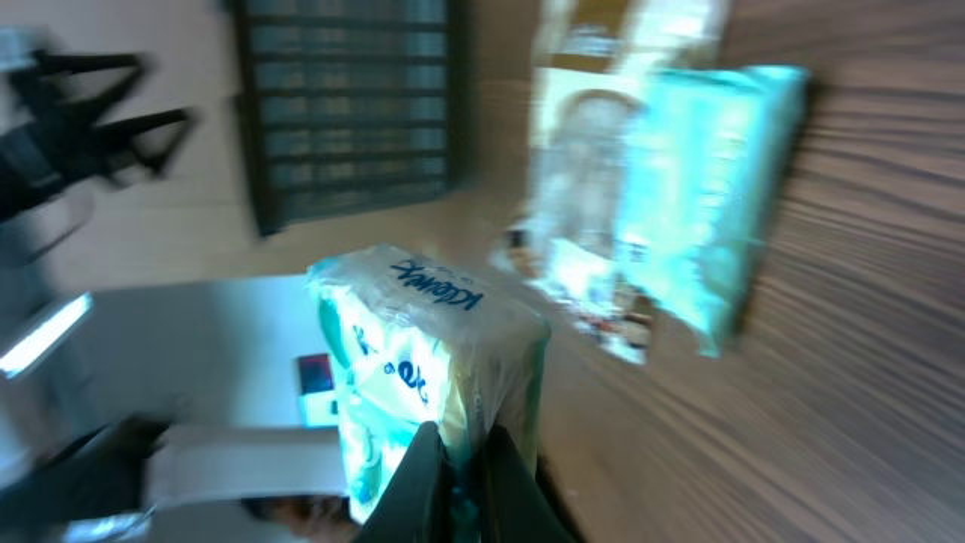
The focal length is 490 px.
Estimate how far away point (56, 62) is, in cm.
36.8
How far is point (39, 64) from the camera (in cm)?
36.5
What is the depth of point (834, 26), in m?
0.172
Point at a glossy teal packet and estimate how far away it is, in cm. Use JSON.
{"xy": [715, 125], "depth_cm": 19.0}
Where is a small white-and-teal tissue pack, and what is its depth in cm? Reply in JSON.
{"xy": [438, 344], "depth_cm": 9.2}
